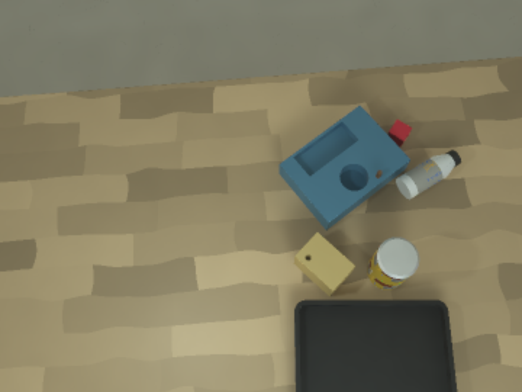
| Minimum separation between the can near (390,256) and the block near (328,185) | 8.6cm |
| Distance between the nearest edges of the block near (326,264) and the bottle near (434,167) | 17.0cm |
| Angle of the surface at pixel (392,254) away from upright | 90 degrees |
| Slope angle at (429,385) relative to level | 0 degrees |
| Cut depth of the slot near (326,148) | 2.0cm |
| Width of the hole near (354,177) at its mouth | 5.1cm |
